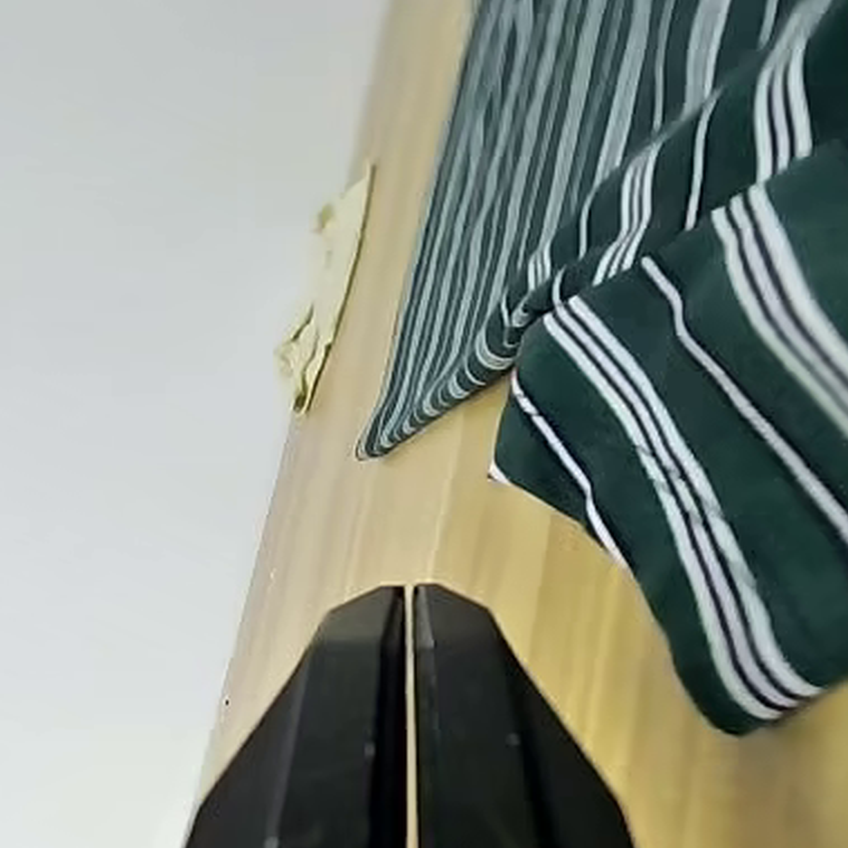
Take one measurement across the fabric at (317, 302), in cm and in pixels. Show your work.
Actual size: about 19.2 cm
Opposite edges: (290, 393), (355, 182)
Apparent size = sqrt((355 - 290)^2 + (393 - 182)^2) = 221 px
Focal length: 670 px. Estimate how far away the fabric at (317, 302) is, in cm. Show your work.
Distance = focal length * actual size / apparent size = 670 * 19.2 / 221 = 58.2 cm
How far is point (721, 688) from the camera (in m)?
0.12
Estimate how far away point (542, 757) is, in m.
0.06
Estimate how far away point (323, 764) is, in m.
0.06
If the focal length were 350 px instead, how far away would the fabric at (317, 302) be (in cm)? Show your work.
Distance = focal length * actual size / apparent size = 350 * 19.2 / 221 = 30.4 cm
